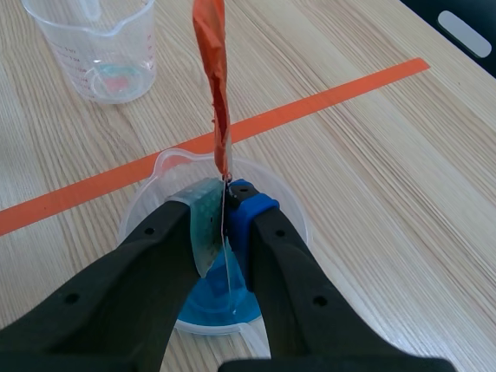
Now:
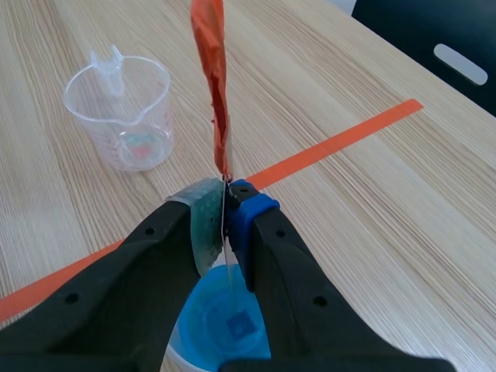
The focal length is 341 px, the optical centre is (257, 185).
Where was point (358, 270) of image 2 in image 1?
[355, 229]
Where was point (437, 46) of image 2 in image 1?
[442, 12]
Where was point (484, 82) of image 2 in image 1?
[488, 54]
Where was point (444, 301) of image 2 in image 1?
[444, 266]
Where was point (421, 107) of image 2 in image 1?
[428, 66]
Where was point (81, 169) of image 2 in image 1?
[43, 97]
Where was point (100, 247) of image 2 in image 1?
[61, 185]
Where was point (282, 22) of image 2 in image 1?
out of view
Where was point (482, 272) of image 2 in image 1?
[484, 240]
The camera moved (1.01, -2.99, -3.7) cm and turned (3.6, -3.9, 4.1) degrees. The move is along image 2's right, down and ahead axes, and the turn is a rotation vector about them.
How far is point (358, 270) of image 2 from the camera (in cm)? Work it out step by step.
Same point in image 1: (355, 229)
Lens distortion: small
With the camera's turn undone = (355, 229) rotated by (-3.6, 3.9, -4.1) degrees = (386, 244)
Disparity in x = 386 - 358 = 28 px
Pixels from centre = 386 - 257 = 129 px
Depth = (focal length * move right - pixels from centre * move ahead) / disparity = (341 * 1.01 - 129 * (-3.7)) / 28 = (344.41 - (-477.3)) / 28 = 821.71 / 28 = 29.3 cm
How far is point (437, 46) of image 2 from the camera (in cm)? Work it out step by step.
Same point in image 1: (442, 12)
Lens distortion: small
With the camera's turn undone = (442, 12) rotated by (-3.6, 3.9, -4.1) degrees = (454, 19)
Disparity in y = 19 - 46 = -27 px
Pixels from centre = 19 - 185 = -166 px
Depth = (focal length * move down - pixels from centre * move ahead) / disparity = (341 * (-2.99) - (-166) * (-3.7)) / (-27) = (-1019.59 - 614.2) / (-27) = -1633.79 / (-27) = 60.5 cm
